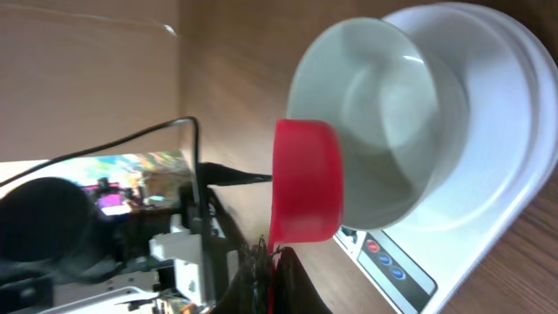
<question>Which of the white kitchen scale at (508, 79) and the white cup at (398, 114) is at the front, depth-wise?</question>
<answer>The white kitchen scale.</answer>
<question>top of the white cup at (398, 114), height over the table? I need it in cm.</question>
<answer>8.4 centimeters.</answer>
